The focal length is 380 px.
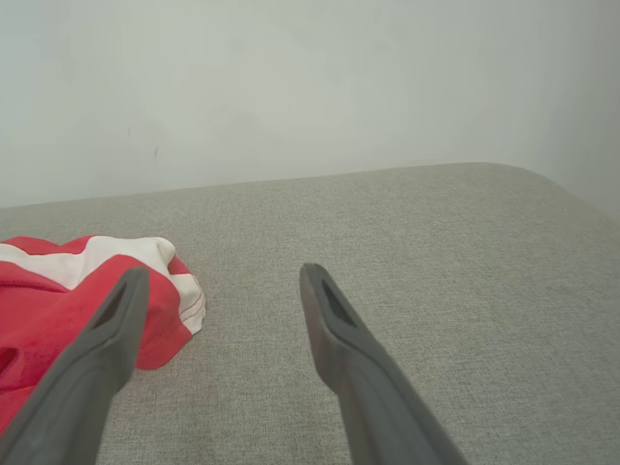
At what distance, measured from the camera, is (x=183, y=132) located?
1.801 ft

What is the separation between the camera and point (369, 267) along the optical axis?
292mm

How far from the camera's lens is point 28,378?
0.526 feet

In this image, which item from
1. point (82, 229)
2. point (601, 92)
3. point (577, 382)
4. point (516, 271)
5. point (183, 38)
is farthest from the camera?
point (601, 92)

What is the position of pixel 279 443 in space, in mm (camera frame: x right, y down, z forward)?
(-14, 103, 176)

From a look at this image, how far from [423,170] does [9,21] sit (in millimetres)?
556

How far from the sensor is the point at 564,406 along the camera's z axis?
0.203 meters

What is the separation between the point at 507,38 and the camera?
566mm

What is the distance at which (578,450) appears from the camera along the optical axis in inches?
7.28

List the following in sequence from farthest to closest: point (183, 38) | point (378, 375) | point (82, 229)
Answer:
point (183, 38) > point (82, 229) > point (378, 375)

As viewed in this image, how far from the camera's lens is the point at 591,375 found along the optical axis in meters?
0.221

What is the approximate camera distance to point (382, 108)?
0.583 m

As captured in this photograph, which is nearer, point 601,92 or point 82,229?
point 82,229

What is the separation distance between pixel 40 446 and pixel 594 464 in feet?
0.739

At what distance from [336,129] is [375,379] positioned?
54.1 cm

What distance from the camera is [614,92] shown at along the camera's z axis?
0.625 metres

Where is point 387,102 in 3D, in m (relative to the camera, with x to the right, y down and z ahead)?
(0.105, -0.181, 0.580)

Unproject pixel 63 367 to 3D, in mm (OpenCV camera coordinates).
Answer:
(-48, 27, 65)

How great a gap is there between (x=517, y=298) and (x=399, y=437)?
9.37 inches

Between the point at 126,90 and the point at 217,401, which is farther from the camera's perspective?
the point at 126,90

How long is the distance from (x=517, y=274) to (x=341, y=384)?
25.4cm

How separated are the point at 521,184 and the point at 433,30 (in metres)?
0.245

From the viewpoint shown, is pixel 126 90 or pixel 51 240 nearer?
pixel 51 240
